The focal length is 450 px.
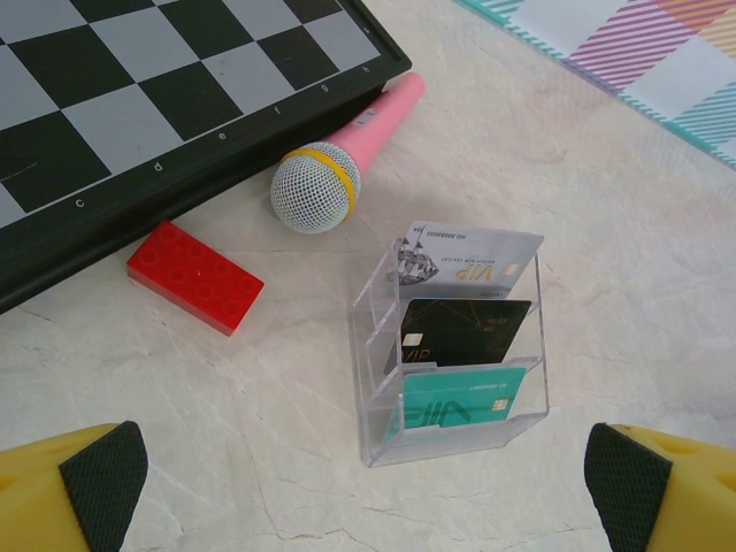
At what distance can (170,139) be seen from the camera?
23.1cm

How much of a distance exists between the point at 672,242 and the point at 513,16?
0.961 ft

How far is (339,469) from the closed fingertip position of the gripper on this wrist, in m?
0.18

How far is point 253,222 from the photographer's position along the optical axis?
0.28 meters

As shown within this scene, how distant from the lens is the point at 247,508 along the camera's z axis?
0.23m

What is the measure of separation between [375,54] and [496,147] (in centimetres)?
14.5

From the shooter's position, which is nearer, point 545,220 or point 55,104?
point 55,104

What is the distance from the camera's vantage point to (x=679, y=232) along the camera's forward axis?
0.48 meters

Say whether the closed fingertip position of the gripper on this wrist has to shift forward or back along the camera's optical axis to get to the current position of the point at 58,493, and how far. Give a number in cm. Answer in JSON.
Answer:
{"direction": "back", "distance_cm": 2.4}

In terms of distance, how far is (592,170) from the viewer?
1.466ft

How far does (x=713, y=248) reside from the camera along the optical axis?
495 mm

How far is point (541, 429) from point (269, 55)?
1.010 ft

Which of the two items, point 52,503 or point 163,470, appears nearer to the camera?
point 52,503

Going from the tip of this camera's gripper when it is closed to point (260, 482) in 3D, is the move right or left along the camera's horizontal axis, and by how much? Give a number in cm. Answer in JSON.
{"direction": "left", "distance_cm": 5.3}

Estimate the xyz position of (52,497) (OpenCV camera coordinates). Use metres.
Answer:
(-0.046, 0.033, 0.067)

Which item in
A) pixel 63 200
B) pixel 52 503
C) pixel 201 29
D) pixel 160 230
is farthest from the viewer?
pixel 201 29

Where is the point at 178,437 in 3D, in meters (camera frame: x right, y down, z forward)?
(-0.092, 0.080, 0.225)

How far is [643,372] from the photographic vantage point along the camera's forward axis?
0.38 metres

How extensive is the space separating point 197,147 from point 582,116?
1.340ft

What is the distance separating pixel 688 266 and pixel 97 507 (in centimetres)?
54.7

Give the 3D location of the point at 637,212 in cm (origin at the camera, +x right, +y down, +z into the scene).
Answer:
(28.2, -6.7, 45.6)

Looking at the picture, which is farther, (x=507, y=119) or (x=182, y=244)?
(x=507, y=119)

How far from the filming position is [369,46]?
0.31 metres

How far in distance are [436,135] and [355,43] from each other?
0.331 feet

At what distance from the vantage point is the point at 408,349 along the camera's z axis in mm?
255

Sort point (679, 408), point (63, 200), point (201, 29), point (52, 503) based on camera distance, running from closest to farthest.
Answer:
point (52, 503)
point (63, 200)
point (201, 29)
point (679, 408)

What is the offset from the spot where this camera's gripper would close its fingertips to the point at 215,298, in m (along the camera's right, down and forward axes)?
(-0.077, -0.024, 0.144)
